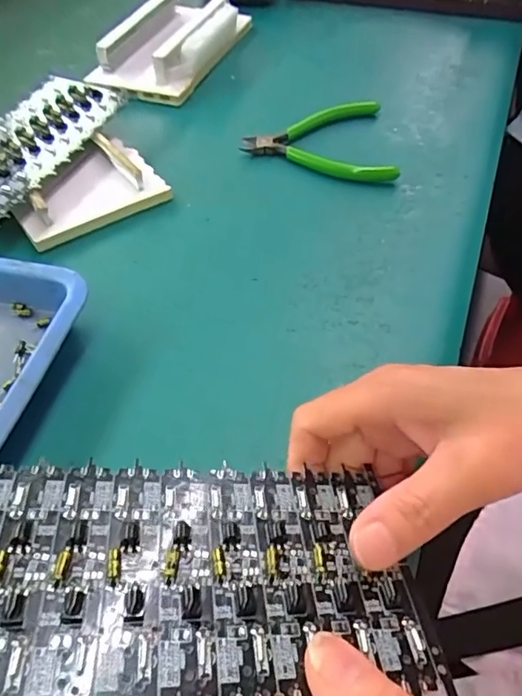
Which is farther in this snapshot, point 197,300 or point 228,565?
point 197,300

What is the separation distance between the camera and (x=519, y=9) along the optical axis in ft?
1.73

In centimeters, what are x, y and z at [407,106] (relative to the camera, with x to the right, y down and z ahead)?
(12.3, -20.2, 43.3)

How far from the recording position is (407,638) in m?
0.16

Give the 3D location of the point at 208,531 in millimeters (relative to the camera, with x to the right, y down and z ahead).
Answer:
(-17, 60, 171)

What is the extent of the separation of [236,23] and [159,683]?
0.56 m

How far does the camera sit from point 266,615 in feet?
0.51

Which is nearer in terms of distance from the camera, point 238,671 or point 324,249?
point 238,671

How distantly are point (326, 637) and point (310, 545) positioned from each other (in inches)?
1.31

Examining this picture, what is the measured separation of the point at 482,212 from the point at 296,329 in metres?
0.16

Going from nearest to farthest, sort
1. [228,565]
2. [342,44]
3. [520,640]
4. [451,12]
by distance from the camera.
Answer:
1. [228,565]
2. [520,640]
3. [342,44]
4. [451,12]

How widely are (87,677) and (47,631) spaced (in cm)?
1.6

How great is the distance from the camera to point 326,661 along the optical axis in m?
0.14

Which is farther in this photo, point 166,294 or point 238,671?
point 166,294

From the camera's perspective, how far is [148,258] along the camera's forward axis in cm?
33.1

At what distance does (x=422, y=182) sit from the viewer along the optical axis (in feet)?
1.21

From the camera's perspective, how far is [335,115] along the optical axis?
1.345ft

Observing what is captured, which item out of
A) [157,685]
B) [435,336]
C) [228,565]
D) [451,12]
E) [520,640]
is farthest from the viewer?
[451,12]

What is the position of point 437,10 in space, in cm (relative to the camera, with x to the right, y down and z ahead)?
(18.8, -36.0, 54.9)

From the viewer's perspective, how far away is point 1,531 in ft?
0.51

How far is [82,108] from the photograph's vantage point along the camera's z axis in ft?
1.29

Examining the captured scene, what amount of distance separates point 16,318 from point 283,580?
21.4 centimetres

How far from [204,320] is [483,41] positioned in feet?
1.50
